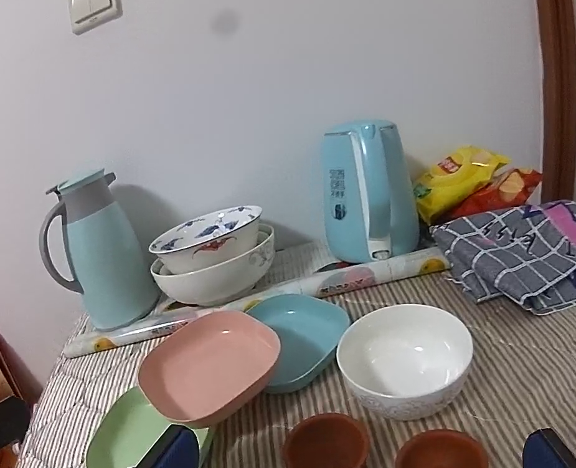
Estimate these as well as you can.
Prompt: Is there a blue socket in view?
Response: no

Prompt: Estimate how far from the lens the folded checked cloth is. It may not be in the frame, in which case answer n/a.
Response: The depth is 43.6 centimetres.

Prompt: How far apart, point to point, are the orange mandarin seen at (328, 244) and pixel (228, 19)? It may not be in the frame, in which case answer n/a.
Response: n/a

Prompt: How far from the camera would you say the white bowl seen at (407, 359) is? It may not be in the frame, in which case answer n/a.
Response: Approximately 35.0 centimetres.

